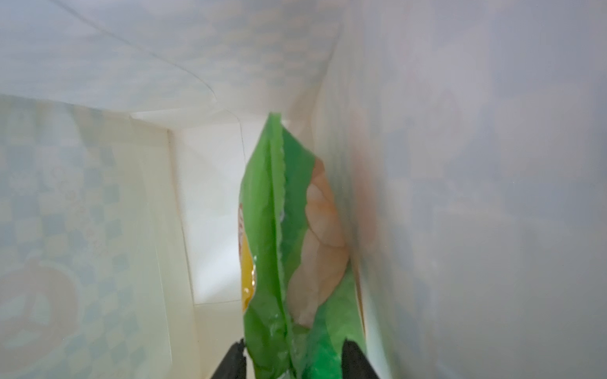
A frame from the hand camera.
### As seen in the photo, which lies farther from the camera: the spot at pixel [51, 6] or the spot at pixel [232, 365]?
the spot at pixel [232, 365]

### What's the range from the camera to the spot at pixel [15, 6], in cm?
about 5.3 cm

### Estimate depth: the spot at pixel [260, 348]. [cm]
about 9.5 cm

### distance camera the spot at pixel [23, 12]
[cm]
about 5.5 cm

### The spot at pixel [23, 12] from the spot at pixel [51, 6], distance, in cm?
about 0.6 cm

